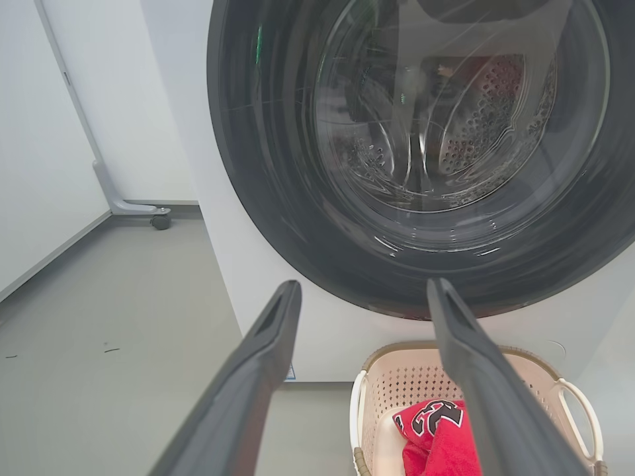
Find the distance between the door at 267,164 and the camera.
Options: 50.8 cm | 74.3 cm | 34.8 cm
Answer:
34.8 cm
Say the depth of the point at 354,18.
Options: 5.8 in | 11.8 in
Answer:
11.8 in
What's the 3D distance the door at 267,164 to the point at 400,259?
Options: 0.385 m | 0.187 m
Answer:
0.187 m
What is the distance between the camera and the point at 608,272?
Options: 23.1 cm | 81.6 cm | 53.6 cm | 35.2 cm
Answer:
35.2 cm
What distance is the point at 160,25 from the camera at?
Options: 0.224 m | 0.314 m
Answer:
0.314 m
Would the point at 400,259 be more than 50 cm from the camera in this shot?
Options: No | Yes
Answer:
No
